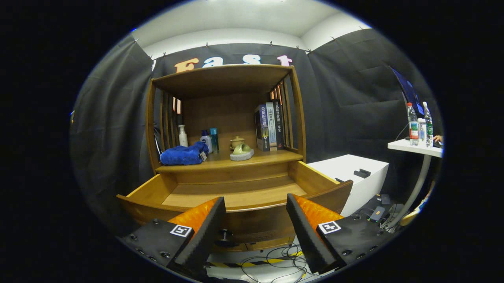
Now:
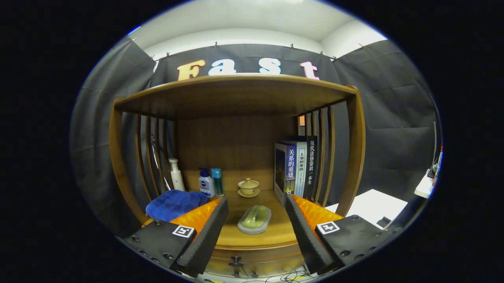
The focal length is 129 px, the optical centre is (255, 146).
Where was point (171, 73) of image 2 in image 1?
[169, 70]
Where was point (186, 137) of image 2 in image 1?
[190, 112]
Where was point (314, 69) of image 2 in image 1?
[289, 61]
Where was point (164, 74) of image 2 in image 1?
[162, 71]
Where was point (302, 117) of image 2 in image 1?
[272, 92]
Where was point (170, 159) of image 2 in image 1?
[179, 125]
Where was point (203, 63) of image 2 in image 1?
[197, 60]
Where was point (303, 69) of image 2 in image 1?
[280, 62]
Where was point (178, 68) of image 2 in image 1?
[176, 65]
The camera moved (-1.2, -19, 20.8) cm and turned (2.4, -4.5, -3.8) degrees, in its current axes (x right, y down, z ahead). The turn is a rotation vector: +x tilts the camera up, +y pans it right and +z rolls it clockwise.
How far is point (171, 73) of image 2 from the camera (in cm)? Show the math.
In image 1: (169, 70)
Lens distortion: too large to triangulate
Depth ≈ 78.1 cm
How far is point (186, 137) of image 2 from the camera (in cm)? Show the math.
In image 1: (190, 112)
Lens distortion: too large to triangulate
Depth ≈ 52.4 cm
